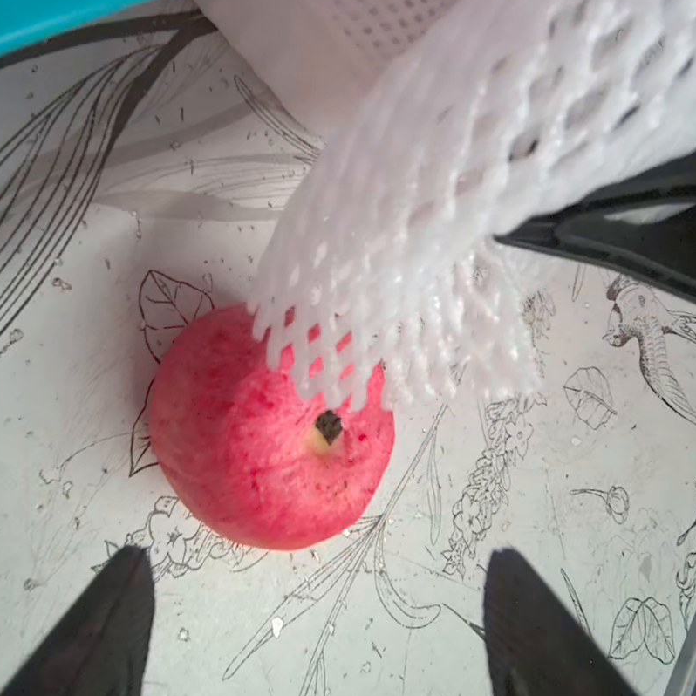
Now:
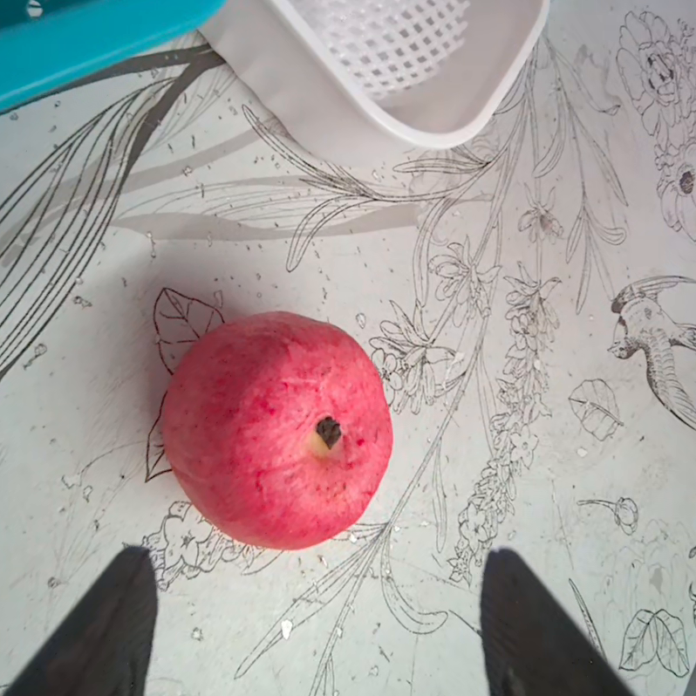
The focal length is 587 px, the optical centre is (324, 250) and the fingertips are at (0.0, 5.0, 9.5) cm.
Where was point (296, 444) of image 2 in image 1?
[295, 441]
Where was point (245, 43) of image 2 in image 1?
[239, 7]
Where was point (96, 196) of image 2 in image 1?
[77, 170]
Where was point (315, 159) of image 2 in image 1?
[310, 135]
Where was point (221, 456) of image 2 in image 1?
[214, 453]
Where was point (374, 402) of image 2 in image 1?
[377, 395]
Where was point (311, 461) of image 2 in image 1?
[311, 459]
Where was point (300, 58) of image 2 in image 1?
[299, 23]
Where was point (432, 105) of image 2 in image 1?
[435, 79]
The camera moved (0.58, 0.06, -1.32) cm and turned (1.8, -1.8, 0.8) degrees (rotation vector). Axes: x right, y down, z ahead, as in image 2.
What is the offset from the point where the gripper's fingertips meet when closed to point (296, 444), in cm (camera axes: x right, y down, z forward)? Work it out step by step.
Same point in image 1: (295, 441)
Lens distortion: small
Corrected for the turn = (295, 441) rotated by (-1.8, 1.8, -0.8) degrees = (316, 462)
Shift in x = 316 − 296 = 20 px
Pixels from centre = 316 − 324 = -8 px
Depth = (focal length × move right − pixels from centre × move ahead) ÷ shift = (587 × 0.58 − (-8) × (-1.32)) ÷ 20 = (340.46 − 10.56) ÷ 20 = 329.9 ÷ 20 = 16.5 cm
Right of the camera ≈ -0.8 cm
Down from the camera ≈ 5.1 cm
Offset = (right, down, depth) − fingertips = (-0.8, 5.1, 16.5) − (0.0, 5.0, 9.5) = (-0.8, 0.1, 7.0) cm
Would closing now pinch that exact spot? no
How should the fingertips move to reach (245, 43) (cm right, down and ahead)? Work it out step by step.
Same point in image 1: (239, 7)
Lens distortion: small, but non-square pixels can throw off triangulation
Depth by eye ≈ 23.3 cm
Right of the camera ≈ -3.1 cm
Down from the camera ≈ -7.7 cm
Offset = (right, down, depth) − fingertips = (-3.1, -7.7, 23.3) − (0.0, 5.0, 9.5) = (-3.1, -12.7, 13.8) cm
Would closing now pinch that exact spot? no
